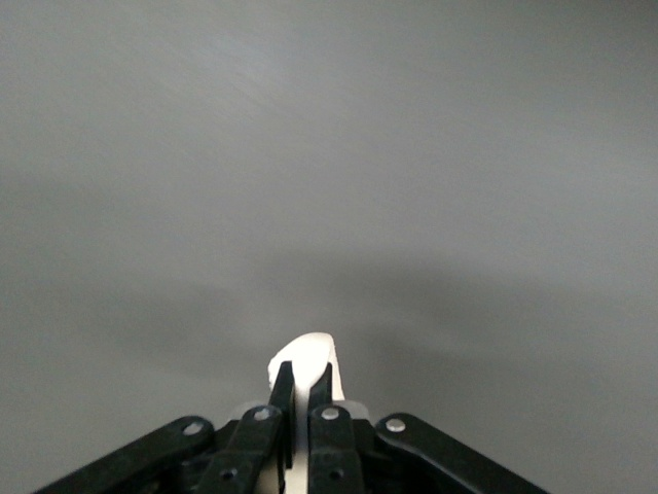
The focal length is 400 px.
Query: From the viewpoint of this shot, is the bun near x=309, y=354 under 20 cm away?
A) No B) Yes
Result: B) Yes
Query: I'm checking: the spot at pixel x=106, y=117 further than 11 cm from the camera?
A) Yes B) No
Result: A) Yes
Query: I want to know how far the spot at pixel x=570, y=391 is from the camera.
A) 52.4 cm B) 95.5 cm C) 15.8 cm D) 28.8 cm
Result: D) 28.8 cm
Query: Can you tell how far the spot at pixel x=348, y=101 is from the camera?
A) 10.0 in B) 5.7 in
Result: A) 10.0 in
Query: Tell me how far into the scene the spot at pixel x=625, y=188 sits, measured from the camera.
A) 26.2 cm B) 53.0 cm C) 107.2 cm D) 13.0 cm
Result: A) 26.2 cm
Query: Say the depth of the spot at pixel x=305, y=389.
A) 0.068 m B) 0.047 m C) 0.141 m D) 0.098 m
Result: C) 0.141 m
